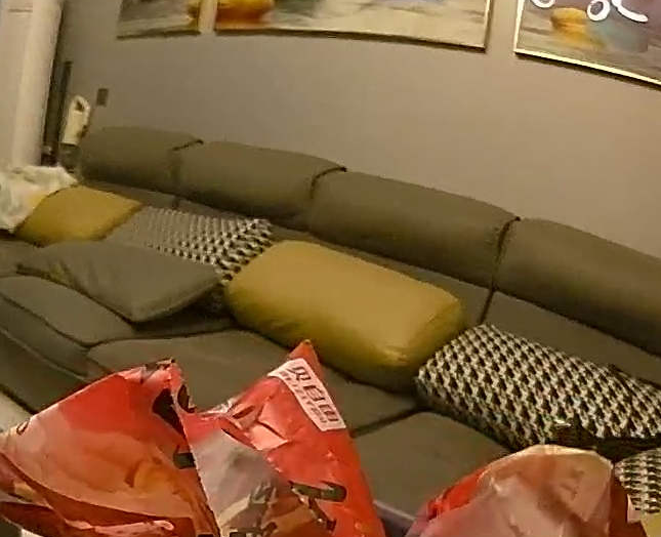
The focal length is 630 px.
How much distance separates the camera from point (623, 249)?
5.359 feet

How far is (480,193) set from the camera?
6.458 ft

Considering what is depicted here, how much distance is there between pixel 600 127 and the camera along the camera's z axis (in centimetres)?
175.1

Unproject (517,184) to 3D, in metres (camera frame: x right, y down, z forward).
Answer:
(0.586, -0.277, 1.900)

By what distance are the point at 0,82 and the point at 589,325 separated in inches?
113.62

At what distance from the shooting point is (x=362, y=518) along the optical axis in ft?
0.404

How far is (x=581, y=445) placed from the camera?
1080 mm

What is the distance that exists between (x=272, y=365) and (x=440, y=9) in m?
1.343

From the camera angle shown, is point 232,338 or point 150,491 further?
point 232,338

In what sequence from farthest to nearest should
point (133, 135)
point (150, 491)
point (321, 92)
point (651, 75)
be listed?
1. point (133, 135)
2. point (321, 92)
3. point (651, 75)
4. point (150, 491)

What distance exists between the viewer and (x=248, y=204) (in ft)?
7.194

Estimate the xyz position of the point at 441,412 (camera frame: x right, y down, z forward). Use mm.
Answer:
(271, 335, 1462)

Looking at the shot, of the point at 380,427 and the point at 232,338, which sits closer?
the point at 380,427

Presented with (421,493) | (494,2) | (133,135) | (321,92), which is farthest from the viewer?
(133,135)

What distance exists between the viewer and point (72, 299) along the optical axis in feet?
5.631

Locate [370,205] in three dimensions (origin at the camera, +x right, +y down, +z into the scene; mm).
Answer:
(127, -199, 1958)

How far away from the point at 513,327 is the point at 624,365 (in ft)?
1.096

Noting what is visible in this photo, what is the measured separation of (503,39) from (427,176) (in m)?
0.541

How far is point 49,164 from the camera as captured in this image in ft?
10.211

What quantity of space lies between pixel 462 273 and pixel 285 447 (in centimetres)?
171.7

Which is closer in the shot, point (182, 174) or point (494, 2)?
point (494, 2)

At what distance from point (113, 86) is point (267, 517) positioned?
317.5cm

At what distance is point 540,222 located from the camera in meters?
1.764
